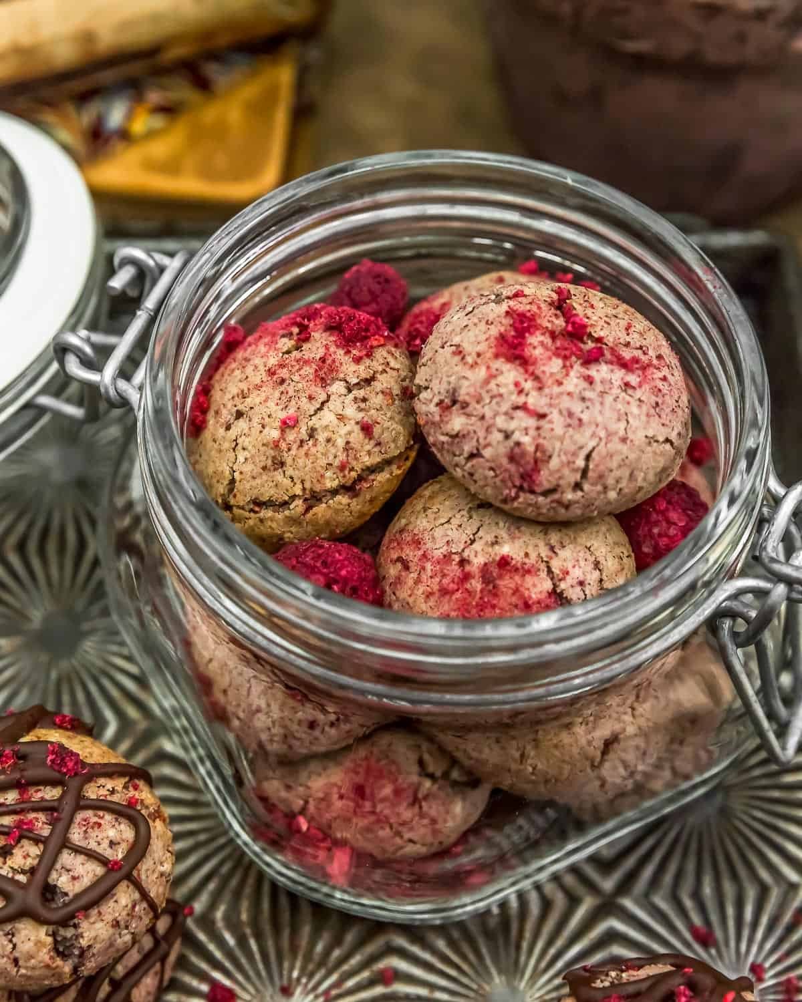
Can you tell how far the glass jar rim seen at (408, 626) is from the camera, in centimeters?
26.1
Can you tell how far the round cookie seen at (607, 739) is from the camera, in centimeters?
30.0
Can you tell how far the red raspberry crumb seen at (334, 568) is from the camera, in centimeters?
27.7
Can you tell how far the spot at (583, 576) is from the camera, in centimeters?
27.7
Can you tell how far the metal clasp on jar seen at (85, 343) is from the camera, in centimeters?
30.8
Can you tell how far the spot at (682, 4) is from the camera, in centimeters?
37.6
